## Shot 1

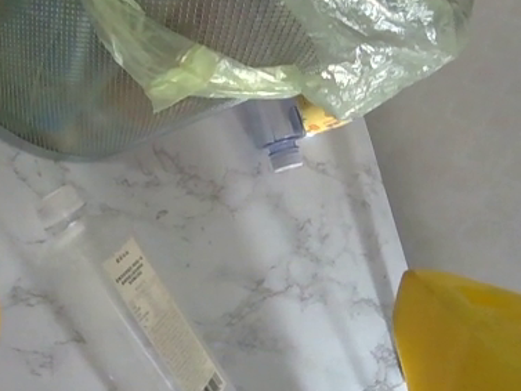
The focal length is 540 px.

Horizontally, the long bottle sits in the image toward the left.
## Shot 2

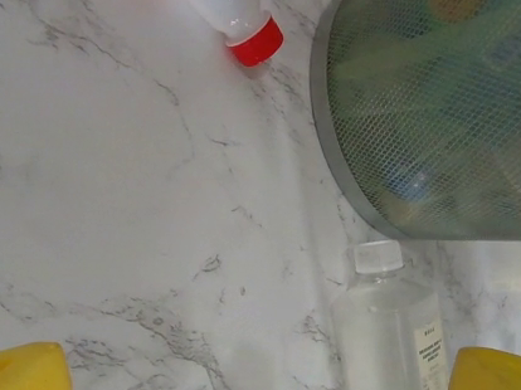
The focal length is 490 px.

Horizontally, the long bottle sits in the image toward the right.
